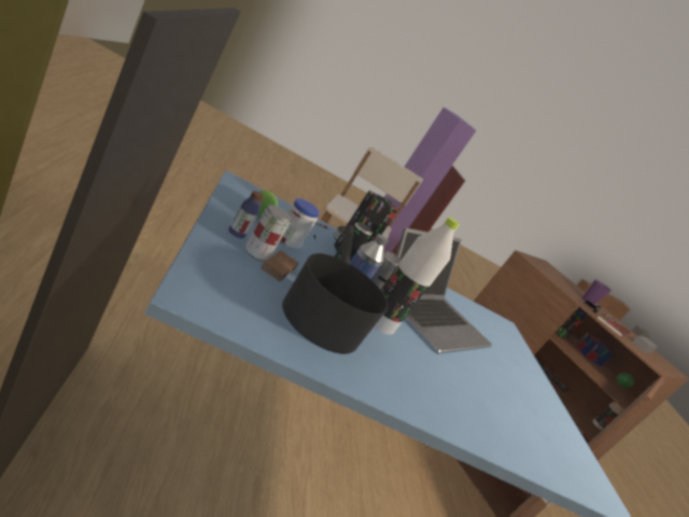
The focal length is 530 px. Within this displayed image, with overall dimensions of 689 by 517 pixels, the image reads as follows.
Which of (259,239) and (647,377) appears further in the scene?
(647,377)

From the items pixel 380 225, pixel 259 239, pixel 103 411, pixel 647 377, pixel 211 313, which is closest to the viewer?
pixel 211 313

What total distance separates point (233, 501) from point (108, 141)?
137.4cm

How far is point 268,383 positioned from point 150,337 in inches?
21.80

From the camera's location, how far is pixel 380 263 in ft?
4.413

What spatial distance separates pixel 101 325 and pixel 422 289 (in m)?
1.408

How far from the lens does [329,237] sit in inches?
64.00

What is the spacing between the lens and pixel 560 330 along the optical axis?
98.18 inches

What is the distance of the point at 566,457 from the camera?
1.277 m

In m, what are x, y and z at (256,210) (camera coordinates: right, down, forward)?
(-0.212, -0.115, 1.257)

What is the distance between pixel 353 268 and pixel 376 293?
78mm

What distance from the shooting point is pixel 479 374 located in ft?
4.574

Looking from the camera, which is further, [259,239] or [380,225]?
[380,225]

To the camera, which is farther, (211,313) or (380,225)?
(380,225)

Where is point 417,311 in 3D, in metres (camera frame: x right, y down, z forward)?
(0.198, 0.147, 1.477)

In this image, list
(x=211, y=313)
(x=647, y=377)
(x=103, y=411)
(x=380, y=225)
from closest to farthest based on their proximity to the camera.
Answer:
(x=211, y=313), (x=380, y=225), (x=103, y=411), (x=647, y=377)

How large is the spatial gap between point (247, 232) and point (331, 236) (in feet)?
1.326

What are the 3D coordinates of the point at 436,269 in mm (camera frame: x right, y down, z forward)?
(207, 26, 1222)

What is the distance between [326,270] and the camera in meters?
1.210

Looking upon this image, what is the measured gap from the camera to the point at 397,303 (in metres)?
1.251

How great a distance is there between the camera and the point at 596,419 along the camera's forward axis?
239.3cm

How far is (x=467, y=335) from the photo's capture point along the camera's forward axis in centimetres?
153.9

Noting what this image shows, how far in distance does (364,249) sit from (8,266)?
1.549m
